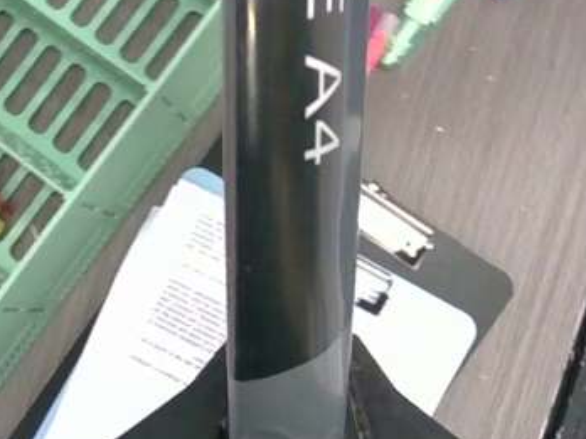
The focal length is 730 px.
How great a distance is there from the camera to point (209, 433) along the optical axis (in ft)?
0.284

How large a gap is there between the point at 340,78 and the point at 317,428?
0.037 m

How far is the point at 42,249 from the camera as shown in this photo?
436 mm

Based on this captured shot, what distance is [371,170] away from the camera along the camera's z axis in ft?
1.653

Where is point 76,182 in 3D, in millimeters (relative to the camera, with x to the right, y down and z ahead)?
(-153, -26, 519)

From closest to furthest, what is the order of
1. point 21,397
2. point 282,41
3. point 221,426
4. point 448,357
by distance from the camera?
point 282,41, point 221,426, point 448,357, point 21,397

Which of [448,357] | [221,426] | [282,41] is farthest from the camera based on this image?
[448,357]

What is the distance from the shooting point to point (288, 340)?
0.073 m

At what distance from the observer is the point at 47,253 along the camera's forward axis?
444mm

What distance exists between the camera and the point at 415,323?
1.515ft

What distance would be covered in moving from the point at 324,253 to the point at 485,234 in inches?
17.26

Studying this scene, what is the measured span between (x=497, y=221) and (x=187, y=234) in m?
0.208

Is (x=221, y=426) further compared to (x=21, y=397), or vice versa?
(x=21, y=397)

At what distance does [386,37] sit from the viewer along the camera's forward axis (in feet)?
1.642

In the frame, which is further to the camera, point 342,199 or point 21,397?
point 21,397

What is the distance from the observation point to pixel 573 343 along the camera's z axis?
48.0 cm

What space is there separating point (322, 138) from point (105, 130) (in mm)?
484

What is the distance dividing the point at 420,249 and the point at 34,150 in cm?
27.8

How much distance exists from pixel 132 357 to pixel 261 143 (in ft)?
1.422

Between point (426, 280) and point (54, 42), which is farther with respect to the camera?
point (54, 42)

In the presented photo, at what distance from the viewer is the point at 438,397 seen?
458mm

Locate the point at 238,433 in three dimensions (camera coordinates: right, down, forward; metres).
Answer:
(-0.006, 0.023, 0.078)

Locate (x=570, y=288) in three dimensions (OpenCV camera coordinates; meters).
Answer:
(0.185, 0.046, 0.480)
